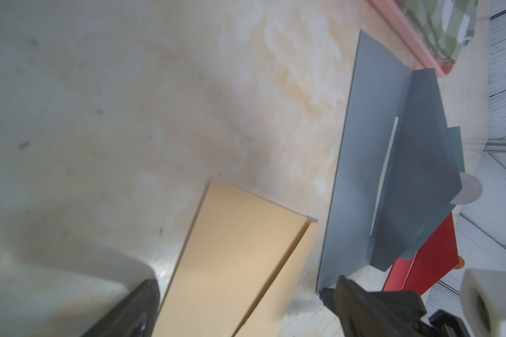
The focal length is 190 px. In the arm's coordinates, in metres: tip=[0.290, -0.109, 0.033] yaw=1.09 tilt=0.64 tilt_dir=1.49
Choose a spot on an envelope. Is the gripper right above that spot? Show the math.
Envelope: at (250, 241)
Going straight down, the gripper lands at: (220, 259)
Error right in the picture ≈ 0.022 m
Error up in the picture ≈ 0.004 m
Picture right, in the arm's axes = (cos(yaw), sin(yaw)) = (cos(1.09), sin(1.09)) = (0.462, 0.887)
Picture up, in the arm's axes = (-sin(yaw), cos(yaw)) = (-0.887, 0.462)
Move = error right × picture right + error up × picture up = 0.022 × (0.462, 0.887) + 0.004 × (-0.887, 0.462) = (0.007, 0.021) m
Goal = tip + move = (0.290, -0.109) + (0.007, 0.021) = (0.297, -0.088) m
Length of the move = √(0.007² + 0.021²) = 0.022 m
Lined up (within 0.02 m)? 0.022 ≥ 0.02, so no
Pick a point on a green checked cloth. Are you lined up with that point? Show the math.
Green checked cloth: at (443, 20)
Going straight down, the gripper lands at: (220, 259)
Error right in the picture ≈ 0.229 m
Error up in the picture ≈ 0.167 m
Picture right, in the arm's axes = (cos(yaw), sin(yaw)) = (cos(1.09), sin(1.09)) = (0.462, 0.887)
Picture up, in the arm's axes = (-sin(yaw), cos(yaw)) = (-0.887, 0.462)
Move = error right × picture right + error up × picture up = 0.229 × (0.462, 0.887) + 0.167 × (-0.887, 0.462) = (-0.042, 0.280) m
Goal = tip + move = (0.290, -0.109) + (-0.042, 0.280) = (0.248, 0.171) m
Length of the move = √((-0.042)² + 0.280²) = 0.283 m
Lined up (within 0.02 m)? 0.283 ≥ 0.02, so no
